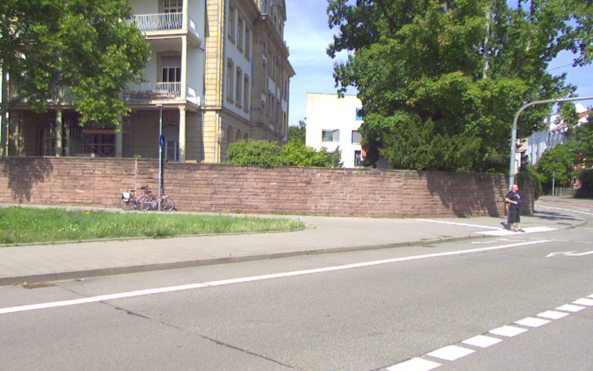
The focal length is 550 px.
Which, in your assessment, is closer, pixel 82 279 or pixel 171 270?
pixel 82 279

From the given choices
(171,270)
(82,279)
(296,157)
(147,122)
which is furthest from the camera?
(147,122)

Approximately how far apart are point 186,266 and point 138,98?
29560mm

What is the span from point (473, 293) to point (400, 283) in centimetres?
108

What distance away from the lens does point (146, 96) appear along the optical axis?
34.6 m

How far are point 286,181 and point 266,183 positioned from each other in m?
0.96

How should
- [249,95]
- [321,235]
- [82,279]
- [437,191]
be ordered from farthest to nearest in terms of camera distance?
1. [249,95]
2. [437,191]
3. [321,235]
4. [82,279]

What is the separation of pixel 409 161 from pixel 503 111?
4.98 m

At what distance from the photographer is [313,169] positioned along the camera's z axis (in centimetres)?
2610

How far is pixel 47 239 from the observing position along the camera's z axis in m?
11.4

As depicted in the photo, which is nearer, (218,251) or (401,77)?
(218,251)

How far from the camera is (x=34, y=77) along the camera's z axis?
80.1ft

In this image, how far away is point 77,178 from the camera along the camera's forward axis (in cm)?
2456

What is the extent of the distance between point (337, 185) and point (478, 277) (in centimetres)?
1625

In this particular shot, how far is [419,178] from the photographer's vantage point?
94.0ft

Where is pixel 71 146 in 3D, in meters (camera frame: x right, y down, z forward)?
(-15.55, -2.62, 36.24)

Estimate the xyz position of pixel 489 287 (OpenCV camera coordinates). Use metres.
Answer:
(3.04, 1.58, 9.42)

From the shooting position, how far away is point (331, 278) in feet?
31.8

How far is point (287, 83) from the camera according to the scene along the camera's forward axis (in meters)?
72.9

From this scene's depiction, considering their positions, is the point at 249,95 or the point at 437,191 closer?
the point at 437,191

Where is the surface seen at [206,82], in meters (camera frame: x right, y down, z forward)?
(-6.17, -6.76, 37.01)

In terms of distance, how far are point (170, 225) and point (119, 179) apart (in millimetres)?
10356

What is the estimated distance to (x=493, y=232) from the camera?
2227cm
